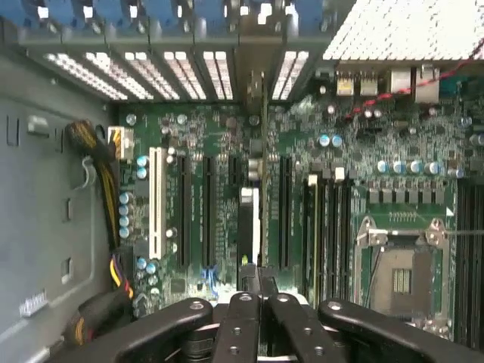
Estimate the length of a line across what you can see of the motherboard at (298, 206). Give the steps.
Real span ≈ 27.3 cm
Endpoints: (120, 204), (458, 208)
Span in the image = √((458 - 120)² + (208 - 204)²) = 338 px
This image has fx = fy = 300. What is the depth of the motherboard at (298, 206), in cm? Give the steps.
Distance from the camera = focal length · real span / span in the image = 300 · 27.3 / 338 = 24.2 cm
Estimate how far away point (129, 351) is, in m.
0.080
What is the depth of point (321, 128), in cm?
24.0
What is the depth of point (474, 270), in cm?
23.7
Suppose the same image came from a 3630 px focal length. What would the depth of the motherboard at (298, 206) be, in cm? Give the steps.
Distance from the camera = focal length · real span / span in the image = 3630 · 27.3 / 338 = 293.2 cm
